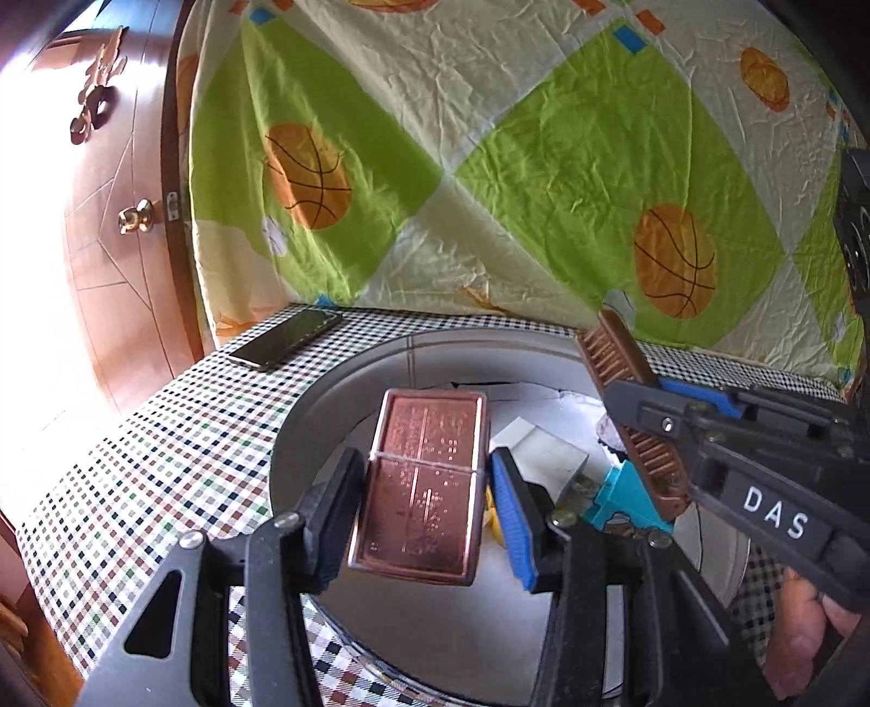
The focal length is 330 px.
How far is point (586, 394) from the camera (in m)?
0.268
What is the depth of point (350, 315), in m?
0.472
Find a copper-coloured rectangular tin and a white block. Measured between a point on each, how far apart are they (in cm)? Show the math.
Copper-coloured rectangular tin: at (421, 479), depth ≈ 11.2 cm
White block: at (538, 451), depth ≈ 16.1 cm
Difference in the image plane ≈ 5.9 cm
Depth difference = 16.1 - 11.2 = 4.9 cm
Straight-line distance = √(difference in the image plane² + depth difference²) = √(5.9² + 4.9²) = 7.7 cm
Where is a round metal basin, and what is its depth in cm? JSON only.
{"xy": [325, 392], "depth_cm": 21.3}
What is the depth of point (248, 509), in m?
0.184
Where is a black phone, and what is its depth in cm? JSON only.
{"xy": [287, 338], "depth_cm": 39.3}
